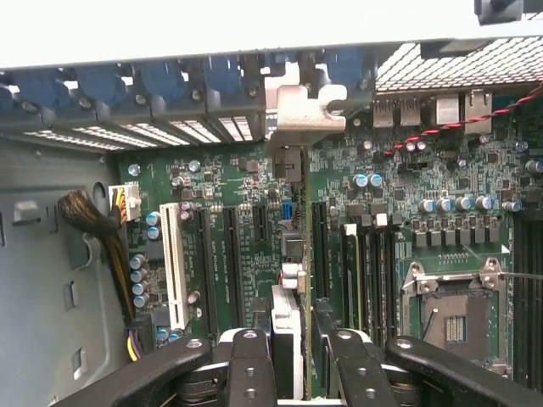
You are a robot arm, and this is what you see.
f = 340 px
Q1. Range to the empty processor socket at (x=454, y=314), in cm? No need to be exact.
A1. Roughly 24 centimetres

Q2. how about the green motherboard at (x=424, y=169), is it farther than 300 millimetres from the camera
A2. No

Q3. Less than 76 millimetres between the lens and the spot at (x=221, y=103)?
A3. No

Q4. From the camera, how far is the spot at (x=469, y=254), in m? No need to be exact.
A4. Roughly 0.24 metres

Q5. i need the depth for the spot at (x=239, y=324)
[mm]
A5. Roughly 235 millimetres

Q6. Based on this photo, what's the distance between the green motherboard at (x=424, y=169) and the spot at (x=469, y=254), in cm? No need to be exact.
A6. Roughly 7 centimetres

